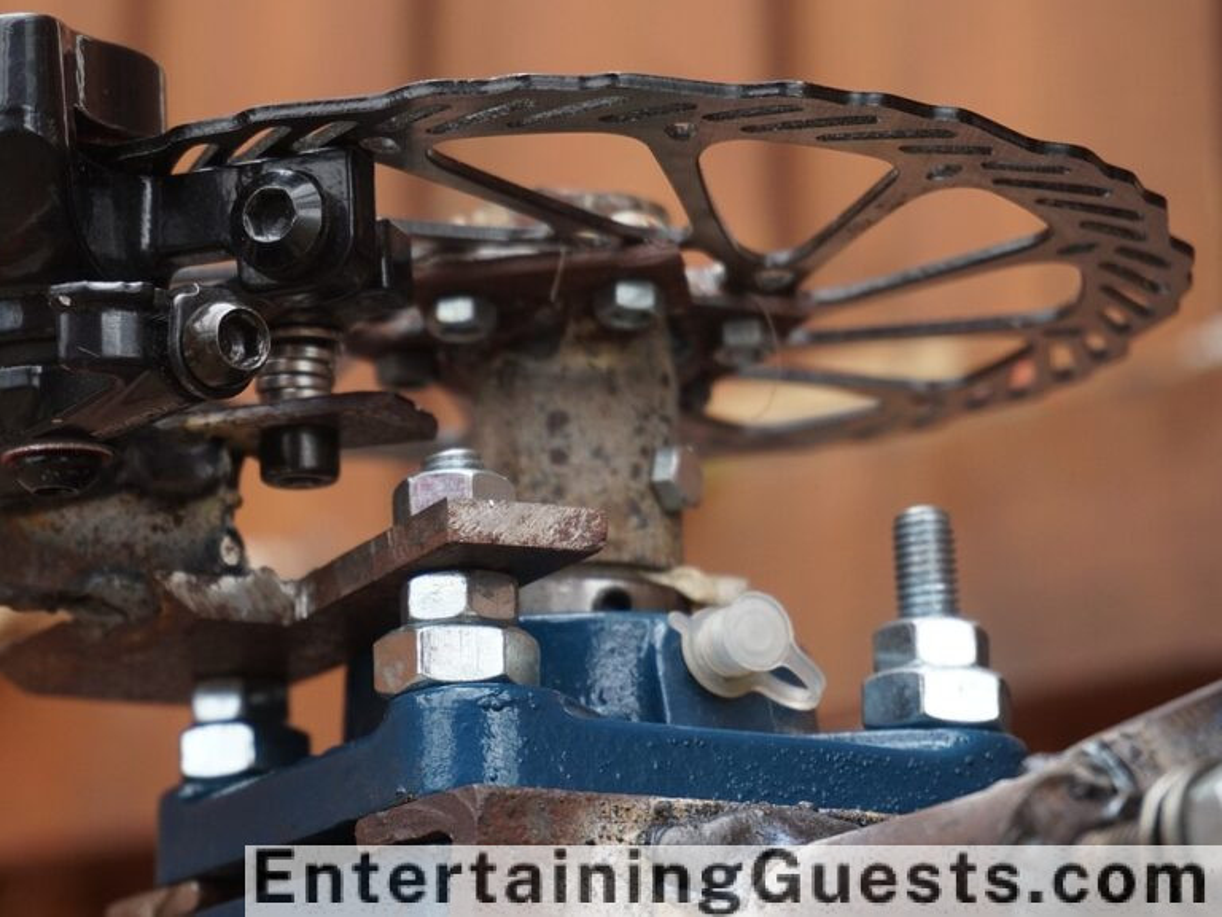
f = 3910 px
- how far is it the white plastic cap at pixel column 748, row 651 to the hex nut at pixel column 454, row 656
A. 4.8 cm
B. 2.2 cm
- A.
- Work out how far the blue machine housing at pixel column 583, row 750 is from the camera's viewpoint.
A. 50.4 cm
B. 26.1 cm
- A.
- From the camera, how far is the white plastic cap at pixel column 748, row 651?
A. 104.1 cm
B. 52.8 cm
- B.
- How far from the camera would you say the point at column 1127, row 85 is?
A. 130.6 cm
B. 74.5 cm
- B.
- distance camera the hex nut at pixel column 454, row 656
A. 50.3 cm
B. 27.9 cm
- A.
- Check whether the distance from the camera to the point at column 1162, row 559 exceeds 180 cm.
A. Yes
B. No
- B.
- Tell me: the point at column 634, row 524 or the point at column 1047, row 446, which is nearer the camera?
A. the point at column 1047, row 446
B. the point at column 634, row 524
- B.
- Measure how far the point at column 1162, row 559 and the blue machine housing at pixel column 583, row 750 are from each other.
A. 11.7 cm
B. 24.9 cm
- B.
